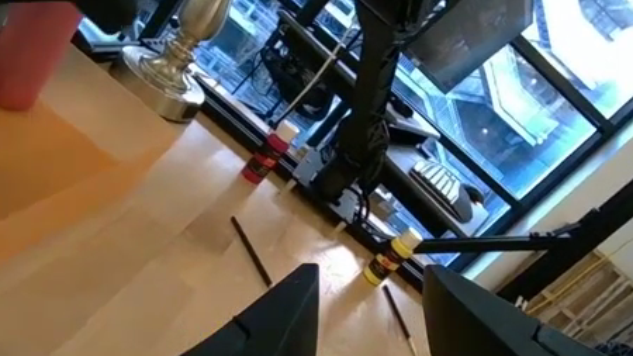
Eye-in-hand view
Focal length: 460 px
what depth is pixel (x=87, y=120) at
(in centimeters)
49.7cm
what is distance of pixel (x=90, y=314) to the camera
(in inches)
12.6in
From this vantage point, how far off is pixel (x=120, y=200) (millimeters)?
438mm
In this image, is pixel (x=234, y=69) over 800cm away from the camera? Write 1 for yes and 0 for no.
0
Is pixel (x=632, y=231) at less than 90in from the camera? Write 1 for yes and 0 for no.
0
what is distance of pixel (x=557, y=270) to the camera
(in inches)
28.5in
